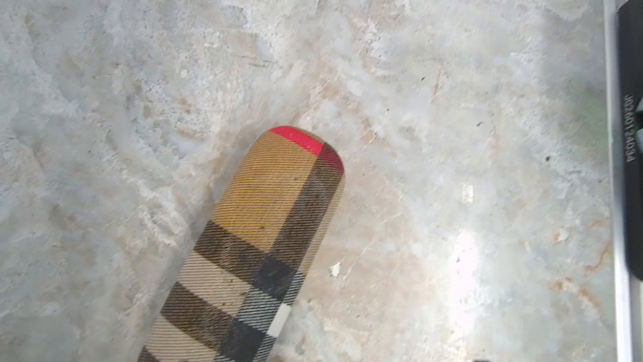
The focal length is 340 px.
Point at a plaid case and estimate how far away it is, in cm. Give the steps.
Position in the image: (257, 250)
Opposite edges: (189, 255), (292, 305)
Apparent span = sqrt((292 - 189)**2 + (305 - 255)**2) = 114 px
True span ~ 6.0 cm
Distance from the camera = focal length * true span / apparent span = 340 * 6.0 / 114 = 17.9 cm
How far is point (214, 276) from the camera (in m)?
0.181
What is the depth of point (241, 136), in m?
0.229
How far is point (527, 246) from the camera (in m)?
0.228
